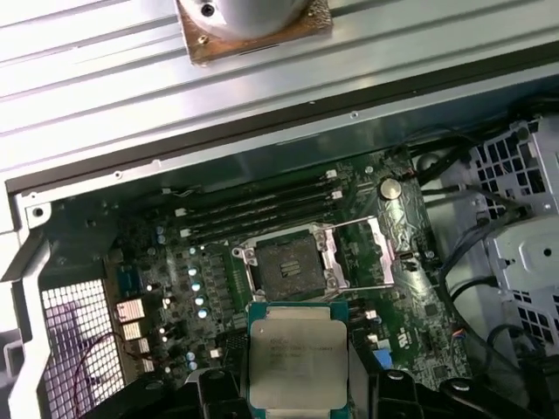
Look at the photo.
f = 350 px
sensor-to-spot at pixel <476, 311> distance (cm) ... 34.4
measured depth of the spot at pixel <252, 212> (cm) ... 34.0
3D distance between the spot at pixel <252, 212> and the spot at pixel <237, 345> (cm) ... 20.5
